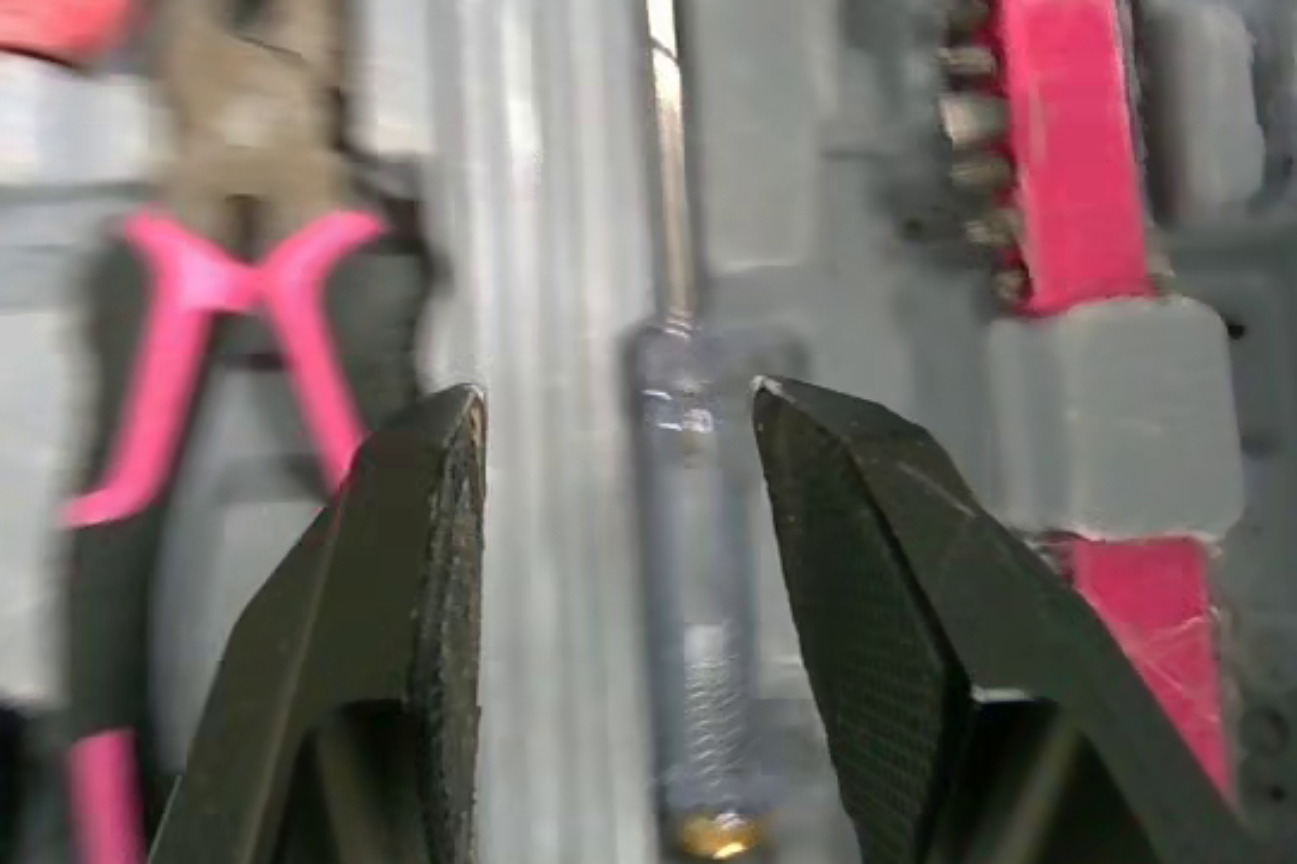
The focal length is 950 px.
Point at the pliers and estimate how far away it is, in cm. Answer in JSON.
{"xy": [262, 230], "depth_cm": 11.9}
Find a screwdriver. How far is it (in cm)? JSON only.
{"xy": [692, 508], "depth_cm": 12.2}
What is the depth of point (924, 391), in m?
0.123
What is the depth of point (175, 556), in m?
0.121
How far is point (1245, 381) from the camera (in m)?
0.121
